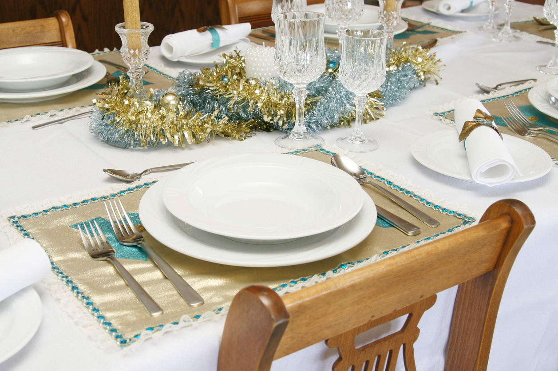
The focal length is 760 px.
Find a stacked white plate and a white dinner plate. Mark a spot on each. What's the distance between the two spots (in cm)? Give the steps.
Stacked white plate: pixel (258, 210), depth ≈ 86.6 cm
White dinner plate: pixel (245, 250), depth ≈ 78.5 cm
Offset across the image ≈ 3.9 cm
Depth offset = 86.6 - 78.5 = 8.1 cm
Straight-line distance = √(offset across the image² + depth offset²) = √(3.9² + 8.1²) = 9.0 cm
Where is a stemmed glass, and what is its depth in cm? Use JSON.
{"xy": [299, 66], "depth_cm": 105.1}
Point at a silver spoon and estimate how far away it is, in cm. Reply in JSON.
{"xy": [394, 197], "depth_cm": 93.2}
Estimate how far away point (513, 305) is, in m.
0.957
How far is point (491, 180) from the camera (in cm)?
96.0
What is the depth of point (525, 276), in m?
0.944
